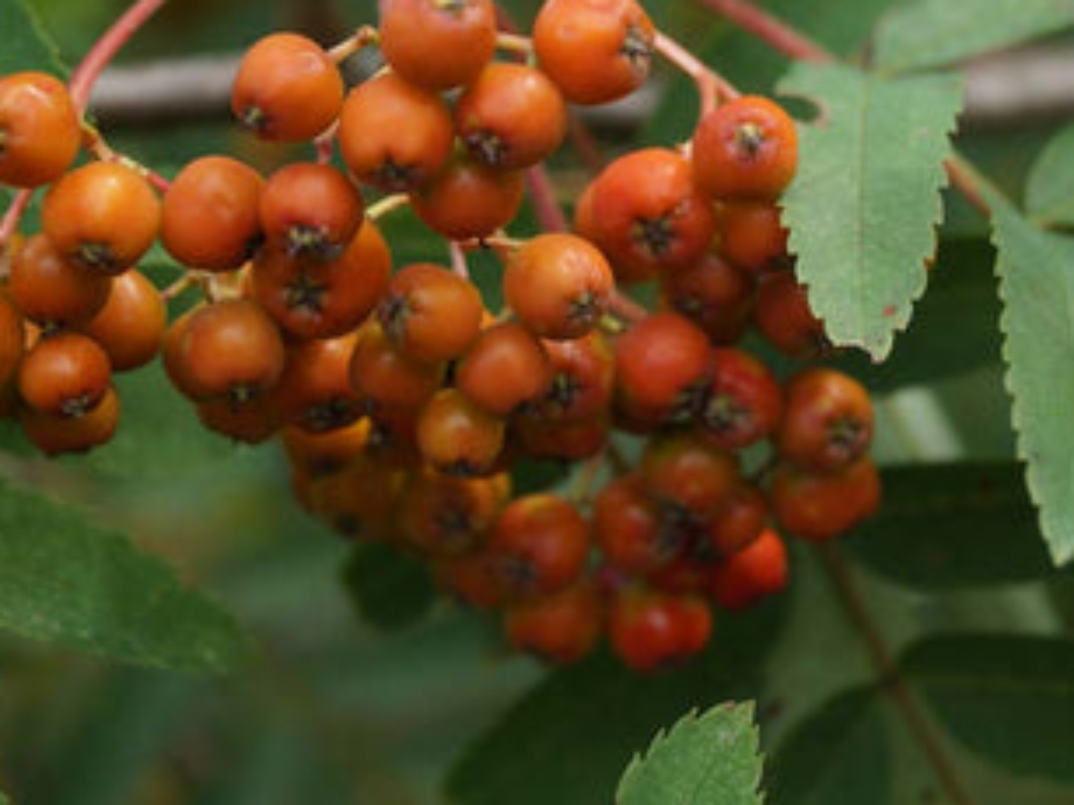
Please, the length of the ripe berry near (323, 285) in inches?
0.4 in.
